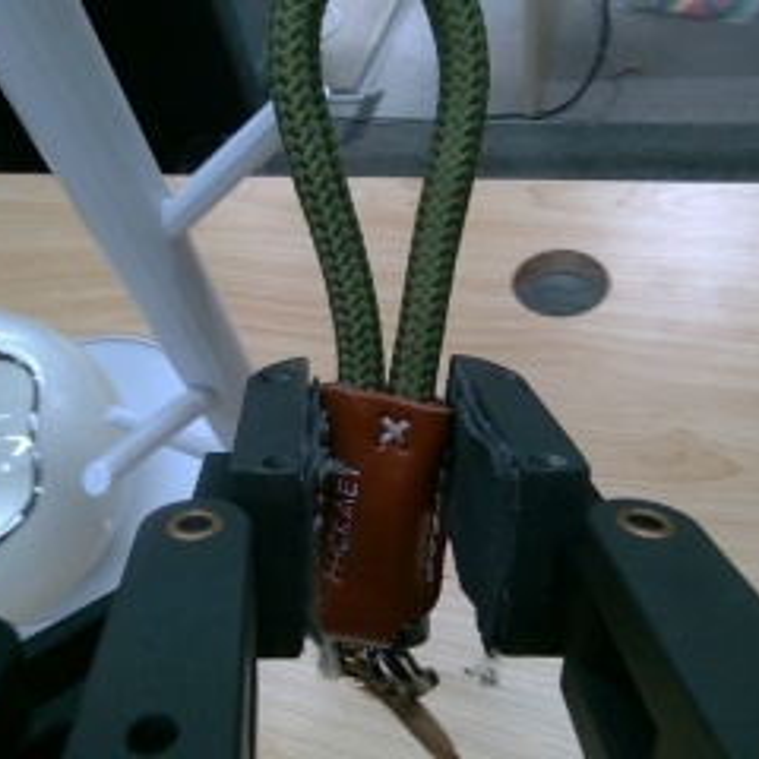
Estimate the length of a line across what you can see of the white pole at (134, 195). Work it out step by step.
Actual size: about 2.0 cm
Edge pixels: (86, 225), (162, 179)
Size in the image = sqrt((162 - 86)^2 + (225 - 179)^2) = 89 px
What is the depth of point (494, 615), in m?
0.079
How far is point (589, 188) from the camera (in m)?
0.400
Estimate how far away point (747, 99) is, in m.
1.225
